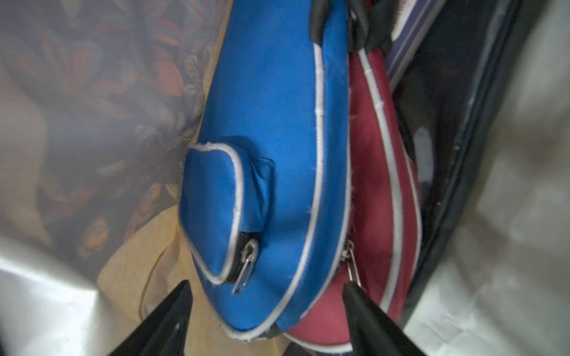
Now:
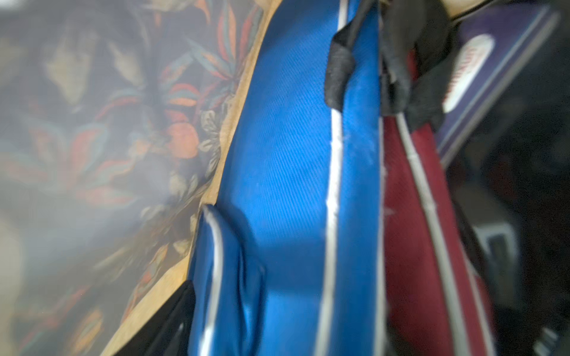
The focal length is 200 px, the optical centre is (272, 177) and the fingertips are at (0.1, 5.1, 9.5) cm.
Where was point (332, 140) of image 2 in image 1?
[315, 68]
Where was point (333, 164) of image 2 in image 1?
[318, 85]
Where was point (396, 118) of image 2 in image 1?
[357, 53]
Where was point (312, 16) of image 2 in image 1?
out of view
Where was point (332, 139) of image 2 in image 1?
[315, 67]
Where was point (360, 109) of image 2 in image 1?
[334, 45]
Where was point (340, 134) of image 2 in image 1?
[321, 62]
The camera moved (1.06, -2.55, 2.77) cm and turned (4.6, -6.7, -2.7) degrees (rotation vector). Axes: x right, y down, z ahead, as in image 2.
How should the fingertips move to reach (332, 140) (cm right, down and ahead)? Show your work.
In image 1: (315, 68)
Lens distortion: small, but non-square pixels can throw off triangulation
Depth ≈ 8.2 cm
Right of the camera = (x − centre x) × depth ÷ focal length = (332 − 272) × 8.2 ÷ 200 = 2.5 cm
Down from the camera = (y − centre y) × depth ÷ focal length = (140 − 177) × 8.2 ÷ 200 = -1.5 cm
Offset = (right, down, depth) − fingertips = (2.5, -1.5, 8.2) − (0.1, 5.1, 9.5) = (2.4, -6.6, -1.3) cm
Would closing now pinch that exact spot? no
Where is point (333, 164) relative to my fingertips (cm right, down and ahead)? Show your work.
In image 1: (318, 85)
Lens distortion: small, but non-square pixels can throw off triangulation
Depth ≈ 7.9 cm
Right of the camera = (x − centre x) × depth ÷ focal length = (333 − 272) × 7.9 ÷ 200 = 2.4 cm
Down from the camera = (y − centre y) × depth ÷ focal length = (164 − 177) × 7.9 ÷ 200 = -0.5 cm
Offset = (right, down, depth) − fingertips = (2.4, -0.5, 7.9) − (0.1, 5.1, 9.5) = (2.3, -5.6, -1.6) cm
Would closing now pinch that exact spot? no
